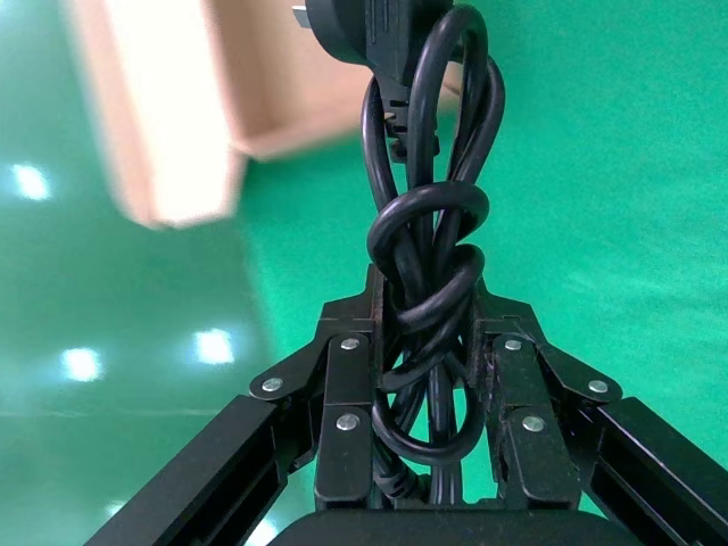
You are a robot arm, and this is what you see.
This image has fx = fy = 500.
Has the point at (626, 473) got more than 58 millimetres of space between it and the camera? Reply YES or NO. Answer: YES
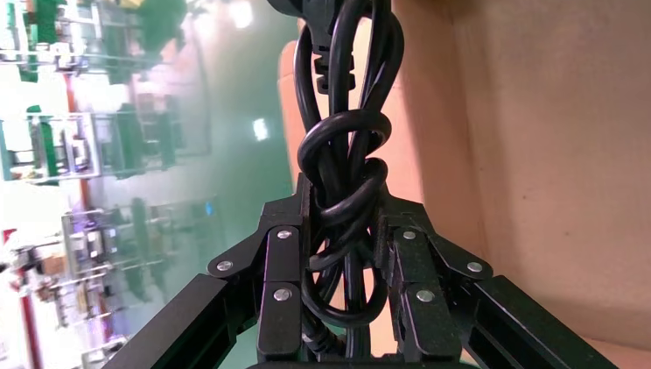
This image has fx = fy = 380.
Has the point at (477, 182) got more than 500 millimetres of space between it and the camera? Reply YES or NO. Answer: NO
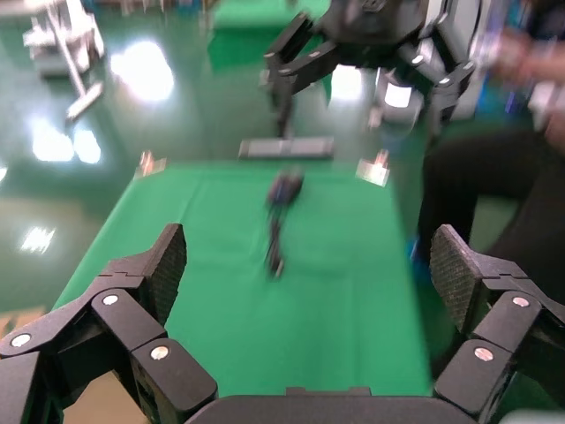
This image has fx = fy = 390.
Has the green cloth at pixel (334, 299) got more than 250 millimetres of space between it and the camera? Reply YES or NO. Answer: YES
